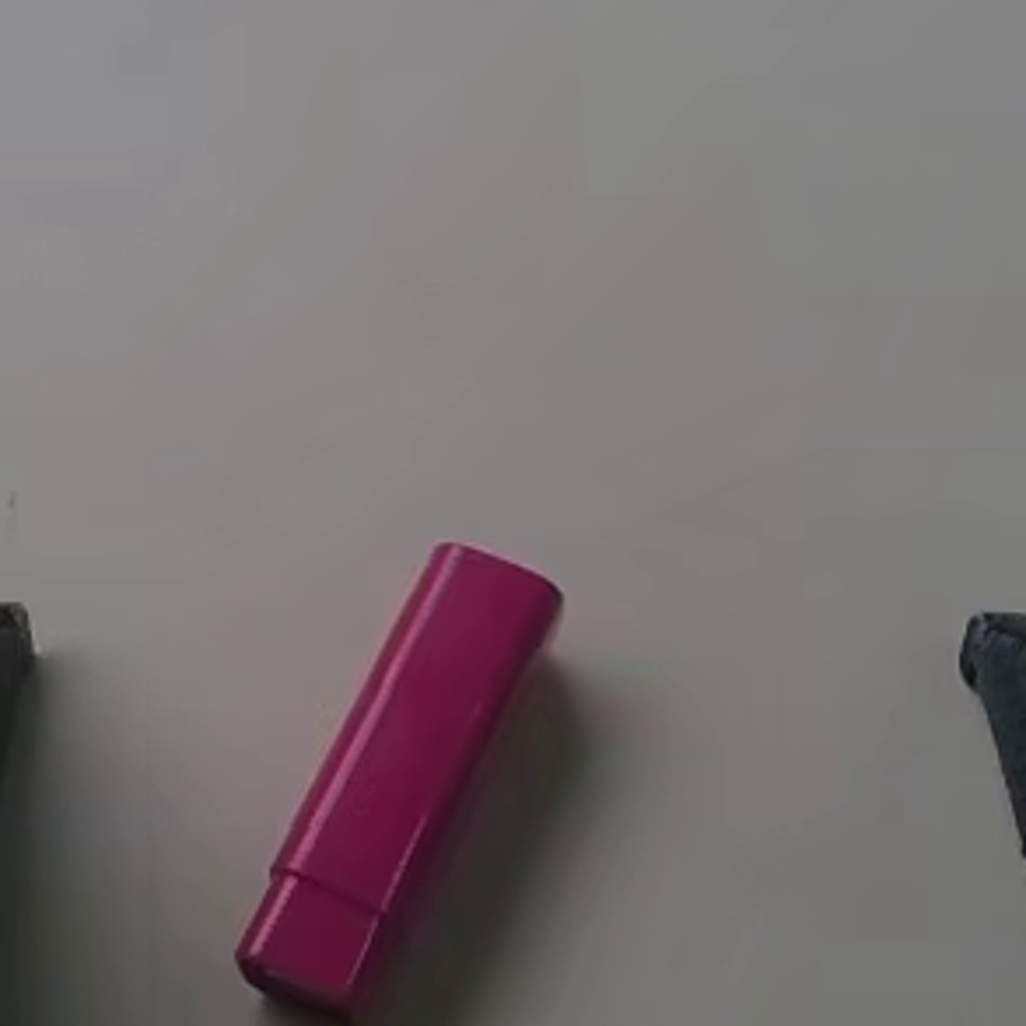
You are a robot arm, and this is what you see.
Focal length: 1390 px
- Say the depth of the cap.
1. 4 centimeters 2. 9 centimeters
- 2
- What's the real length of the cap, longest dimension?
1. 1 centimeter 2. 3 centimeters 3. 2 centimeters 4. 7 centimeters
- 2
